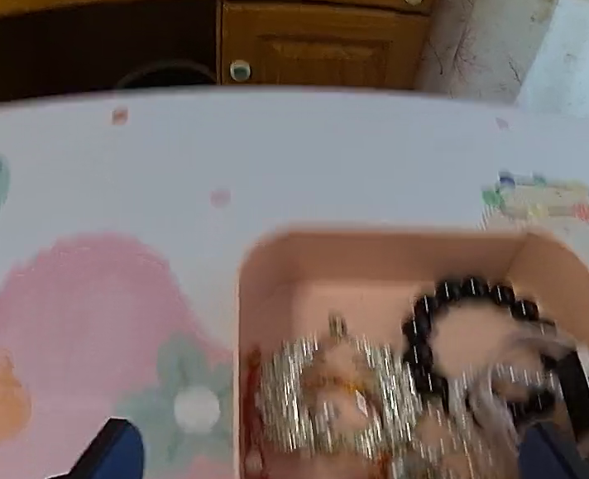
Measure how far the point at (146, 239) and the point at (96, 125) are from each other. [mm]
119mm.
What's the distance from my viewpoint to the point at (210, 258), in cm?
28cm.
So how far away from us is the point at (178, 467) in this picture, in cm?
21cm.
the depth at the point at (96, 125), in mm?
345mm.
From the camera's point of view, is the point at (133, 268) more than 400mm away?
No.
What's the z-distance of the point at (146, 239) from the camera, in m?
0.28m.
